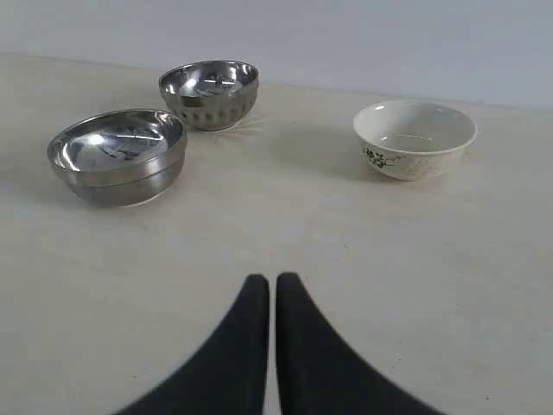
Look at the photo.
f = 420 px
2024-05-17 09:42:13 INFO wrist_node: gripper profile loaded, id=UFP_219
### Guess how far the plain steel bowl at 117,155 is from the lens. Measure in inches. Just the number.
18.9

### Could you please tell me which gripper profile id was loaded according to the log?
The loaded gripper profile id is UFP_219.

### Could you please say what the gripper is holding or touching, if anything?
The gripper isn't holding or touching any object.

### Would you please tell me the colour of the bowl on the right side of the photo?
The bowl on the right is white, with a dark printed pattern on its side.

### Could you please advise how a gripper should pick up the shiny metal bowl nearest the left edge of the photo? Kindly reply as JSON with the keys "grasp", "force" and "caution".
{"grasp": "pinch the rim with one finger inside the bowl and one outside", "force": "moderate", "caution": "the smooth metal may slip, so lift slowly and keep it level"}

